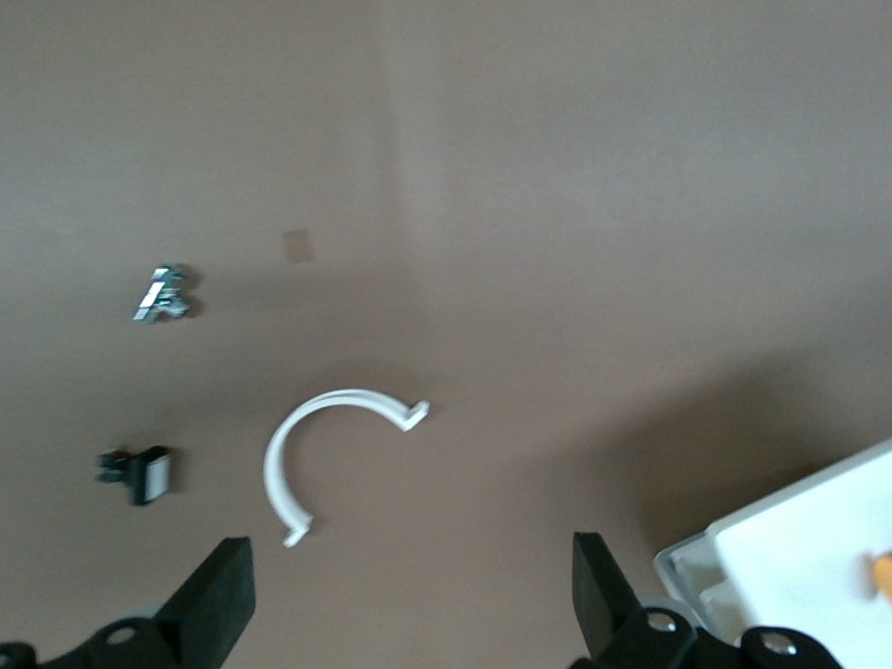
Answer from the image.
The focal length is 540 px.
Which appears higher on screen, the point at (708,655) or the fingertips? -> the fingertips
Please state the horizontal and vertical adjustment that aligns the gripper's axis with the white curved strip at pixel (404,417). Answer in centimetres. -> 3.4 cm to the left, then 4.3 cm down
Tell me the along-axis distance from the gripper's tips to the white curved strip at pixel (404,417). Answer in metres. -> 0.355 m
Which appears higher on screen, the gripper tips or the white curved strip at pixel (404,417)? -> the white curved strip at pixel (404,417)
